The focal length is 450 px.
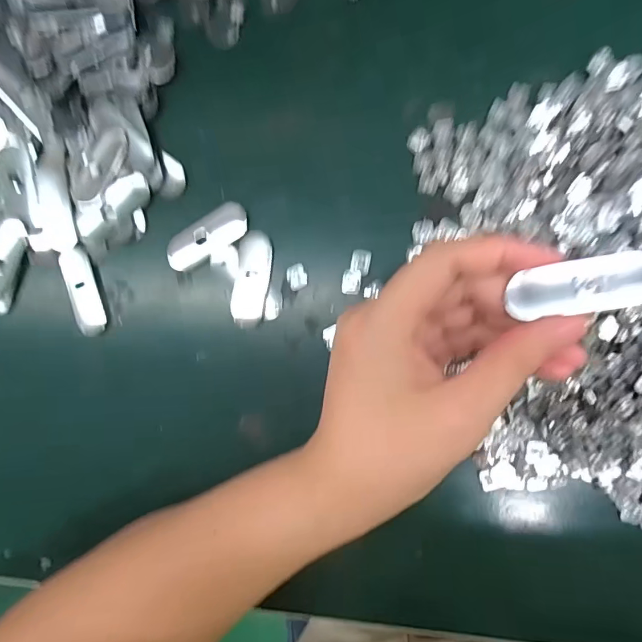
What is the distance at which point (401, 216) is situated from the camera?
0.798ft

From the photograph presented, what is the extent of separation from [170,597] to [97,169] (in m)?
0.232

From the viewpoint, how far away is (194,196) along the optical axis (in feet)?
0.851

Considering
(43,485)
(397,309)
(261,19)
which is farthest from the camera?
(43,485)

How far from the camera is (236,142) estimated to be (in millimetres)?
255

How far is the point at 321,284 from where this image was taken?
0.250m

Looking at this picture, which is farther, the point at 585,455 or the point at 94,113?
the point at 94,113

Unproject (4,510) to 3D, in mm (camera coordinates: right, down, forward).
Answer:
(-200, 119, 282)

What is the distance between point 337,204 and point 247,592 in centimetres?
20.1

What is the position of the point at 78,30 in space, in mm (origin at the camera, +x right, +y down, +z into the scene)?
(-142, -170, 260)

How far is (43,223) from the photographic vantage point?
266mm

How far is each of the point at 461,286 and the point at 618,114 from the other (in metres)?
0.142

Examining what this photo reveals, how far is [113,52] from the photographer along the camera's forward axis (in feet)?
0.848

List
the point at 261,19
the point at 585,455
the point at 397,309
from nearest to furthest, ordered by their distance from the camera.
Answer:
the point at 397,309 → the point at 585,455 → the point at 261,19

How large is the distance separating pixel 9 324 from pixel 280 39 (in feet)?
0.771

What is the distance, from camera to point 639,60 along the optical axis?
0.223 metres

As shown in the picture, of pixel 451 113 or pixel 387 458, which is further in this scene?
pixel 451 113

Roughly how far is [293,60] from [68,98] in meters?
0.135

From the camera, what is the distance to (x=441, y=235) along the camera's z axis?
0.238 m

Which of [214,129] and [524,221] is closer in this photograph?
[524,221]

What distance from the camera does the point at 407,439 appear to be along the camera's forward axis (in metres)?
0.157

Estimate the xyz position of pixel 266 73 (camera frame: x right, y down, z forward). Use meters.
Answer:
(-0.031, -0.142, 0.256)
